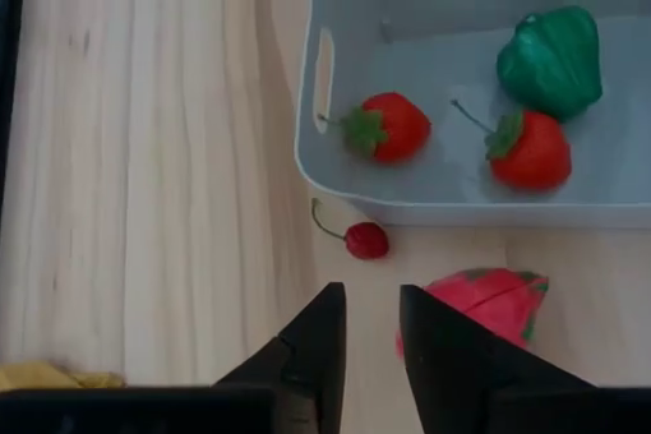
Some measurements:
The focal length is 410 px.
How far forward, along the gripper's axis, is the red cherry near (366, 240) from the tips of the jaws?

About 12.6 cm along the axis.

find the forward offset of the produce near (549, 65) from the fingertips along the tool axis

About 12.0 cm, forward only.

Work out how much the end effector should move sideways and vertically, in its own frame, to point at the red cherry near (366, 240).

Shift 0.8 cm right and 3.0 cm down.

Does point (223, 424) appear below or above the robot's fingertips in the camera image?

Point (223, 424) appears below the robot's fingertips in the camera image.

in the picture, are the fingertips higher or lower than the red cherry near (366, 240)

The fingertips are lower in the picture.

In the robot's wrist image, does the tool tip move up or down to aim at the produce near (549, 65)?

Needs to go up.

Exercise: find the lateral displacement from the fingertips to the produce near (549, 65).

Just about 9.4 cm right.

